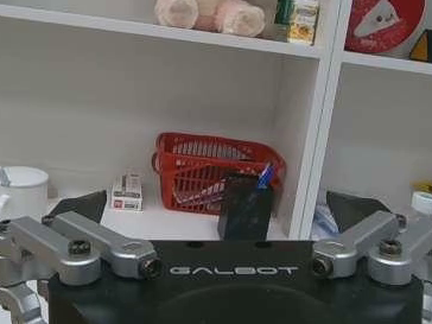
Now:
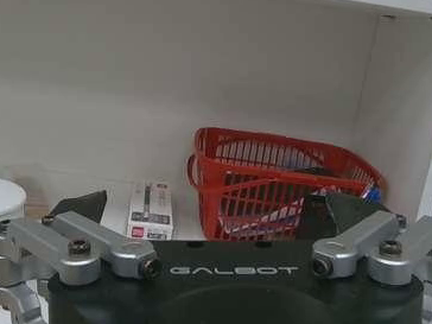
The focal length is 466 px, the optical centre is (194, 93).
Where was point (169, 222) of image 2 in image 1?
[139, 197]
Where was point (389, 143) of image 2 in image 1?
[288, 138]
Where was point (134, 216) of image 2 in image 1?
[115, 194]
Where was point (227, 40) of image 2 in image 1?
[178, 70]
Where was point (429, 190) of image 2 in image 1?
[304, 166]
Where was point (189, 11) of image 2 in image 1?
[150, 49]
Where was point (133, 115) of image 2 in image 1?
[112, 125]
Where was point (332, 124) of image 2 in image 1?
[256, 127]
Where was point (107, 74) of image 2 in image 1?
[92, 96]
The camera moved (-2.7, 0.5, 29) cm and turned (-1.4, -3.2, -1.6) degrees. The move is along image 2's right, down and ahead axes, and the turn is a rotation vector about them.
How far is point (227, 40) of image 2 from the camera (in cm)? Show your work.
In image 1: (178, 70)
Lens distortion: small
With the camera's turn undone = (178, 70) rotated by (1.4, 3.2, 1.6) degrees = (205, 59)
Shift in x = 205 - 227 = -22 px
Pixels from centre = 205 - 194 = 11 px
Depth = (focal length * move right - pixels from centre * move ahead) / shift = (466 * (-2.7) - 11 * 29) / (-22) = (-1258.2 - 319) / (-22) = -1577.2 / (-22) = 71.7 cm
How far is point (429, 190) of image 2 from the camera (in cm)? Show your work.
In image 1: (304, 166)
Lens distortion: small
With the camera's turn undone = (304, 166) rotated by (1.4, 3.2, 1.6) degrees = (329, 159)
Shift in x = 329 - 429 = -100 px
Pixels from centre = 329 - 194 = 135 px
Depth = (focal length * move right - pixels from centre * move ahead) / shift = (466 * (-2.7) - 135 * 29) / (-100) = (-1258.2 - 3915) / (-100) = -5173.2 / (-100) = 51.7 cm
